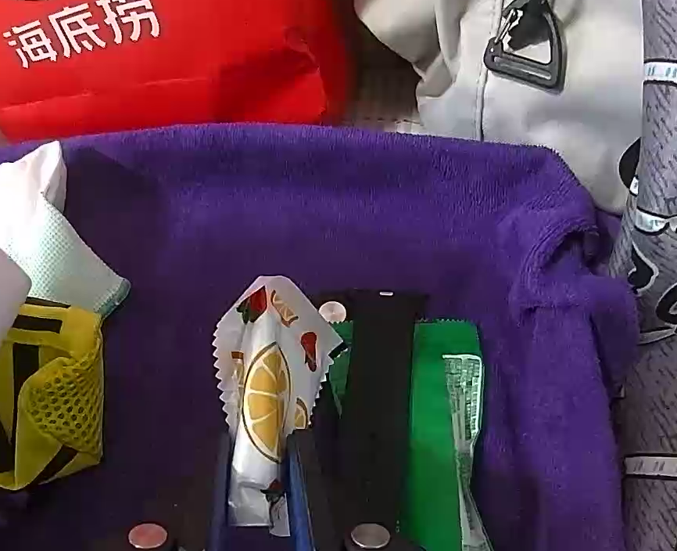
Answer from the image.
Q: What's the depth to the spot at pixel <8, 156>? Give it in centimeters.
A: ~22.6 cm
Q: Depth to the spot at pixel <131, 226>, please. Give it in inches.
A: ~8.6 in
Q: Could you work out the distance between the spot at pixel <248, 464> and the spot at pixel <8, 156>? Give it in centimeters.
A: ~24.0 cm
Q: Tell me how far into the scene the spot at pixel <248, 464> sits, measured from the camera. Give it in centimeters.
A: ~10.0 cm
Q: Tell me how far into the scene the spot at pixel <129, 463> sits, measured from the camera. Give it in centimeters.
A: ~15.2 cm
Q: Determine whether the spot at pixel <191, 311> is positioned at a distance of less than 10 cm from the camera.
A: no
